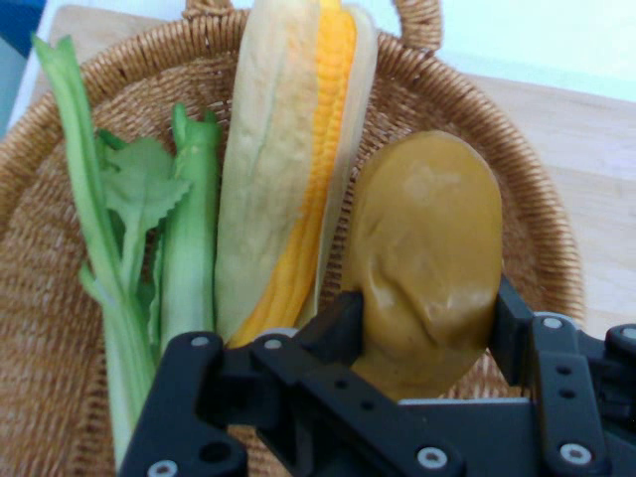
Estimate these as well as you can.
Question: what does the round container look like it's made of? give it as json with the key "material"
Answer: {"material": "woven wicker"}

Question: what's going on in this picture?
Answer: a black robotic gripper is reaching into a round woven basket that holds a brown potato-like item, an ear of corn and some green celery-like stalks.

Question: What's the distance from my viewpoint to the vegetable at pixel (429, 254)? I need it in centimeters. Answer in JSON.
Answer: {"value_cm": 17.1}

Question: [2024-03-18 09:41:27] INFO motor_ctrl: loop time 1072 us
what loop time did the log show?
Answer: 1072 us

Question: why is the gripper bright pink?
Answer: it's not pink, it's black

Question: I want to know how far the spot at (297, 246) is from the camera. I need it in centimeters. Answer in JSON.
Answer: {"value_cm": 23.9}

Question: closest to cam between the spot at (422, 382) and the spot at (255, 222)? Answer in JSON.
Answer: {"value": "spot at (422, 382)"}

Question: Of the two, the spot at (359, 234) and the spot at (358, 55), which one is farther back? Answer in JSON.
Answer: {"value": "spot at (358, 55)"}

